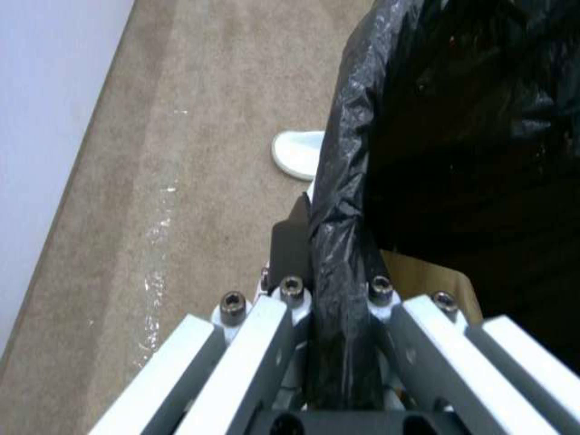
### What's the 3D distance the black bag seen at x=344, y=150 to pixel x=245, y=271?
47 cm.

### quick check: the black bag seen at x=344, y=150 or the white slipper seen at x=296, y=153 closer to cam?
The black bag.

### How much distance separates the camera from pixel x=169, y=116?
74 cm.

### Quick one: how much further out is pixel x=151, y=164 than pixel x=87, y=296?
14 cm.

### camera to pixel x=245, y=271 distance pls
56 cm.

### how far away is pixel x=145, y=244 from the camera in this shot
58 cm.

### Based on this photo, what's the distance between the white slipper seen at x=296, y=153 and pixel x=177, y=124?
30 cm.

